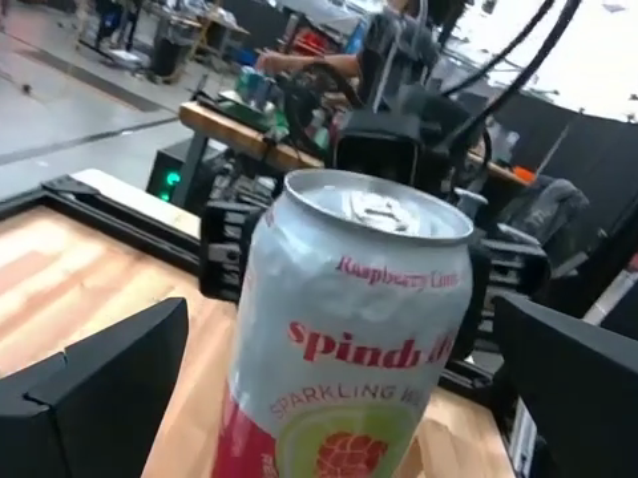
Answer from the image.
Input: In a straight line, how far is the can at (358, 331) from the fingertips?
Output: Around 1.0 cm
